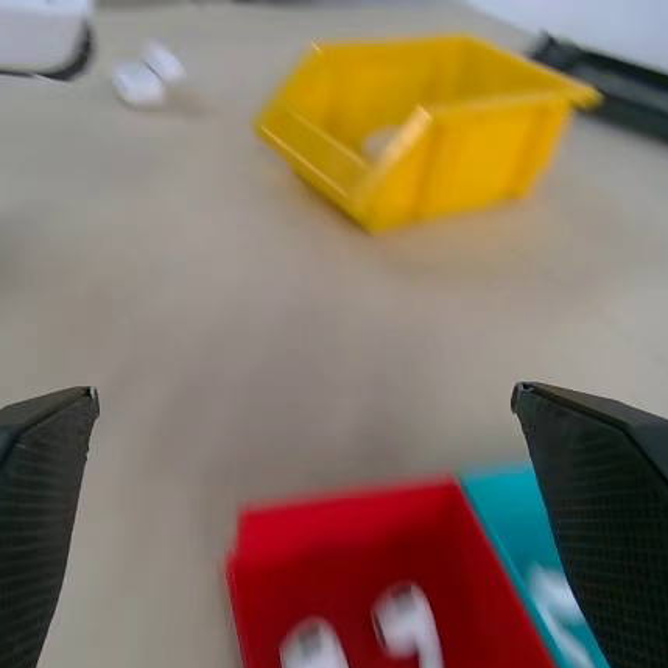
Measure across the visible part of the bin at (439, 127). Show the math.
Physical size: about 16.3 cm
Edge pixels: (333, 44), (524, 194)
Size in pixels = sqrt((524 - 333)^2 + (194 - 44)^2) = 243 px
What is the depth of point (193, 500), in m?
0.229
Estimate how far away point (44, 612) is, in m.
0.077
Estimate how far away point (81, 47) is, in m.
0.207
